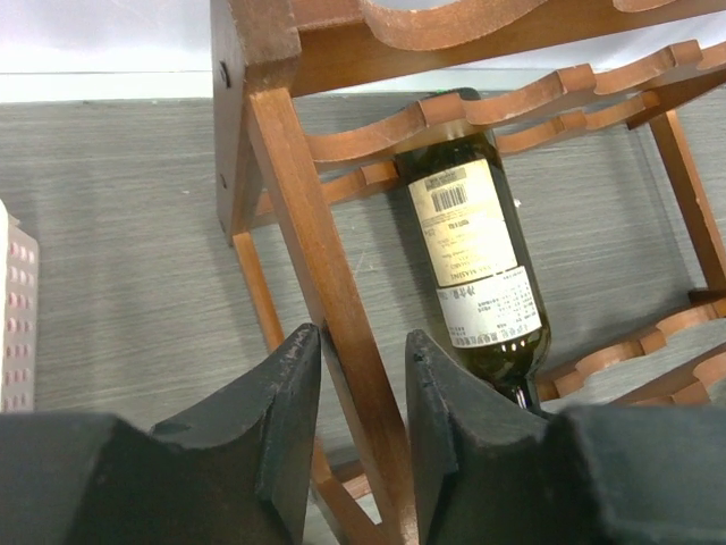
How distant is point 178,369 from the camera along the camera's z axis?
1.144 ft

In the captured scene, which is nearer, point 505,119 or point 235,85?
point 235,85

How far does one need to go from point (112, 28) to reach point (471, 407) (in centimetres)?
35.9

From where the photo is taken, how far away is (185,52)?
363mm

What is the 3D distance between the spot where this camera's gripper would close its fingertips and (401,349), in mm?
253

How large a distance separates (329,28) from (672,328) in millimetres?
445

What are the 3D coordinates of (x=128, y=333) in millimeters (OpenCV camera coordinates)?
(-164, 42, 343)

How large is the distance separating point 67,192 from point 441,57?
292mm

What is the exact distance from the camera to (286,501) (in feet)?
0.305

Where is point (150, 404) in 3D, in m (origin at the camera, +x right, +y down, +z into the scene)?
(-0.148, 0.092, 0.341)

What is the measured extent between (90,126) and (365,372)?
0.320 metres

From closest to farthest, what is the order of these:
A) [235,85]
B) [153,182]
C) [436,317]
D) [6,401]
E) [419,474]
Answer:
[419,474] → [235,85] → [6,401] → [153,182] → [436,317]

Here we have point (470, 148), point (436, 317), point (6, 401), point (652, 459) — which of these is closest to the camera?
point (652, 459)

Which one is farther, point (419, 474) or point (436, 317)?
point (436, 317)

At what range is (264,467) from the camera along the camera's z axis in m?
0.076

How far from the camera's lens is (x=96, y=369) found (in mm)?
334

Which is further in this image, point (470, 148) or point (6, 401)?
point (470, 148)

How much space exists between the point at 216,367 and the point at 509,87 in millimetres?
356

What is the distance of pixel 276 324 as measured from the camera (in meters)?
0.334

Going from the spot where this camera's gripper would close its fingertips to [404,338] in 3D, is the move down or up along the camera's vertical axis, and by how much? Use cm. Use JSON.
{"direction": "down", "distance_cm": 3.5}

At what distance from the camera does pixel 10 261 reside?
0.900 ft

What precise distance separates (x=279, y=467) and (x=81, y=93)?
371 millimetres

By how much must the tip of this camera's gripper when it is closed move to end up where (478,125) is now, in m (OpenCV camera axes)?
(0.068, -0.104, 0.135)

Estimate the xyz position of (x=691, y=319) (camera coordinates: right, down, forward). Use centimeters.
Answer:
(30.6, 4.4, 45.0)

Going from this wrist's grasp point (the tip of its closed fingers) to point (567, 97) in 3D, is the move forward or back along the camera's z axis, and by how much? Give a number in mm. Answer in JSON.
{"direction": "forward", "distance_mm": 148}

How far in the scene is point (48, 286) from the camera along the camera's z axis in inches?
13.06

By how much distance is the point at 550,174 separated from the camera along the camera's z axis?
461 mm
